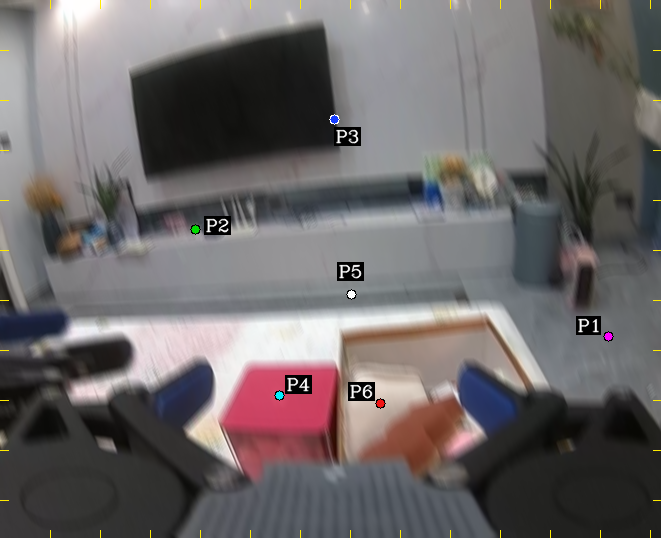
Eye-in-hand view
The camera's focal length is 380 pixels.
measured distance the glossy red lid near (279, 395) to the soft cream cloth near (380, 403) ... 0.1 meters
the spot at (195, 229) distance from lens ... 2.2 meters
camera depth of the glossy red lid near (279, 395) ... 0.4 meters
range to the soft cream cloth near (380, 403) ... 0.4 meters
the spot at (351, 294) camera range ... 1.8 meters
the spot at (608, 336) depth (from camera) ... 1.1 meters
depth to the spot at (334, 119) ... 1.8 meters
